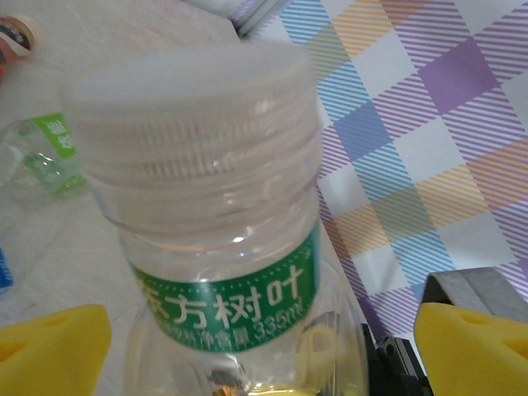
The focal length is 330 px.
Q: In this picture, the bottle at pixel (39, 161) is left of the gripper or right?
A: Left.
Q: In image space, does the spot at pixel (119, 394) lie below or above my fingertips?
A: Below.
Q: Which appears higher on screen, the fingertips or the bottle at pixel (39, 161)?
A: The bottle at pixel (39, 161).
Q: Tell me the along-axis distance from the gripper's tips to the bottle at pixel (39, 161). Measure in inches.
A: 6.7 inches.
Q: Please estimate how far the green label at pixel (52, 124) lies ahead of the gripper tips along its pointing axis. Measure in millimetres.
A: 198 millimetres.
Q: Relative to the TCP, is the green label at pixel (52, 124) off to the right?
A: No.
